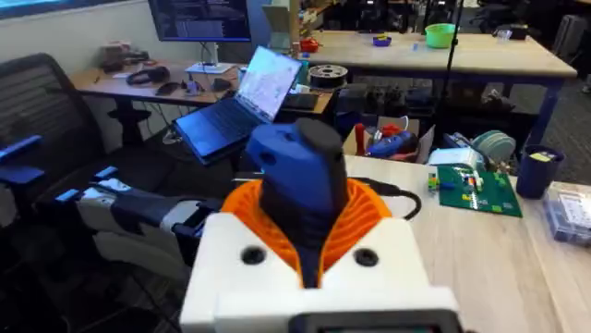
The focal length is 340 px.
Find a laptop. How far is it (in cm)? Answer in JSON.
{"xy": [218, 126], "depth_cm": 111.1}
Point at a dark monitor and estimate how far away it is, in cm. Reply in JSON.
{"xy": [189, 19], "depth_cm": 183.6}
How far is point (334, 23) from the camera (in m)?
3.590
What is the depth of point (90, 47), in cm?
218.0
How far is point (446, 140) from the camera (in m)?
1.035
